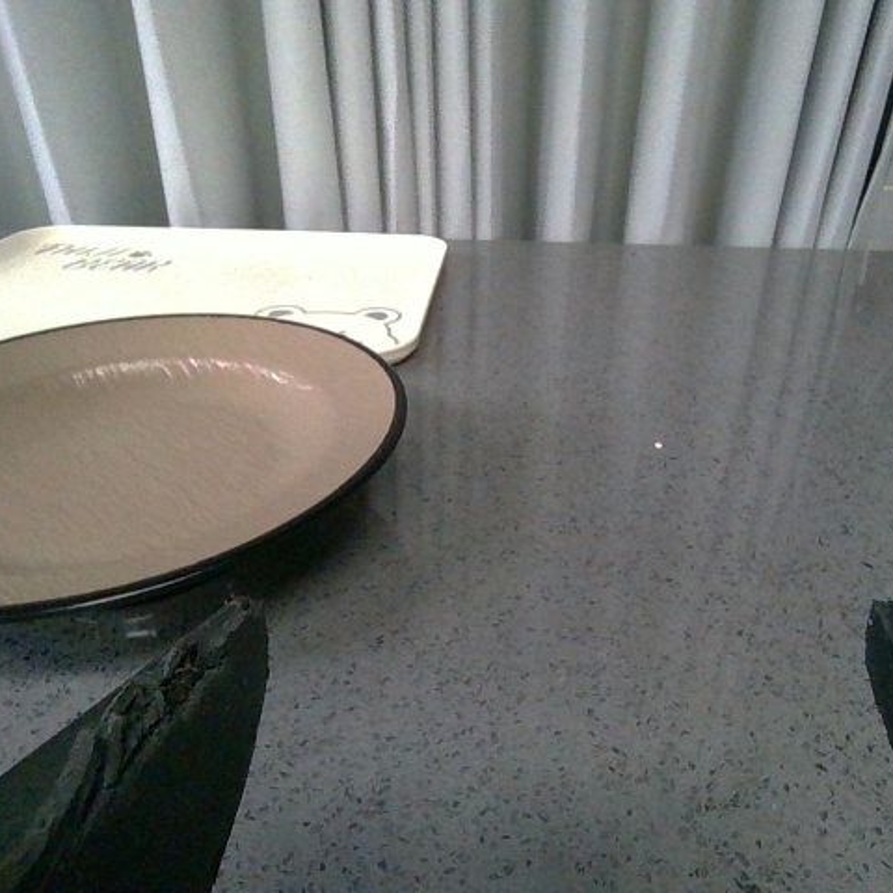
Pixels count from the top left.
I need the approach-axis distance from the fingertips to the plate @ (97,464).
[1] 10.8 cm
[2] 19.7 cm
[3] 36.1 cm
2
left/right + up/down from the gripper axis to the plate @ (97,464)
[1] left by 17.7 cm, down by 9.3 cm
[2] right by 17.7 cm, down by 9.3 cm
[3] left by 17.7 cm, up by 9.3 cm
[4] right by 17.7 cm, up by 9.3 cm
1
